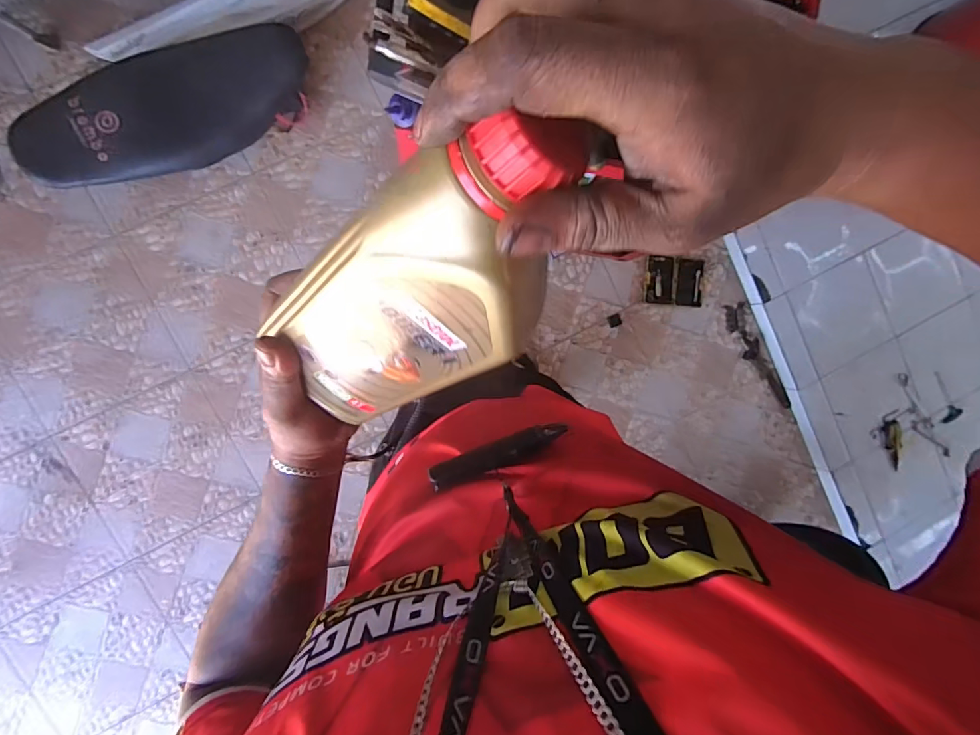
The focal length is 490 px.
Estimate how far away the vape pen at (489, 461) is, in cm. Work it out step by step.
Opposite edges: (432, 482), (567, 428)
Real size parallel to the image plane ≈ 11.7 cm
Apparent size = √((567 - 432)² + (482 - 428)²) = 145 px
Depth = focal length · real size / apparent size = 490 · 11.7 / 145 = 39.5 cm
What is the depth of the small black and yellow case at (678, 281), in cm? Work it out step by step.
Opposite edges: (644, 280), (703, 280)
Real size parallel to the image plane ≈ 18.5 cm
Apparent size = 703 - 644 = 59 px
Depth = focal length · real size / apparent size = 490 · 18.5 / 59 = 153.6 cm
